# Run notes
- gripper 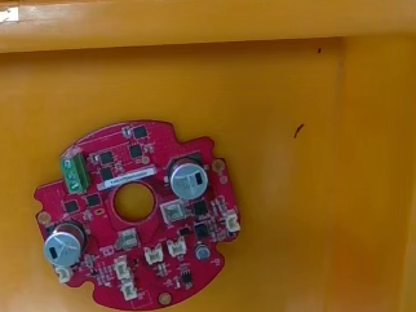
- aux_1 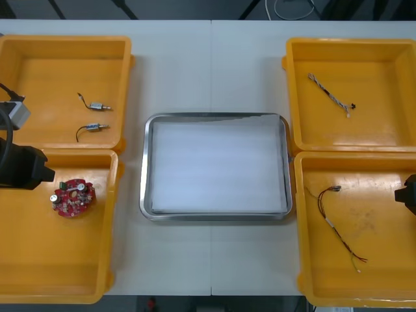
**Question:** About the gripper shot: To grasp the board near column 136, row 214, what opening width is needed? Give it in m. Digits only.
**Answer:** 0.088

